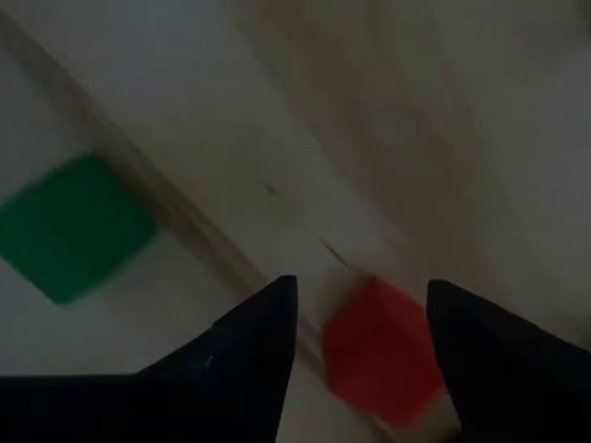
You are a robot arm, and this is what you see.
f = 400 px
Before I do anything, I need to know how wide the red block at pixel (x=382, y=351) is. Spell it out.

Two inches

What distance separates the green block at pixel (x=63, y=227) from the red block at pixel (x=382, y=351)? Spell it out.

Four inches

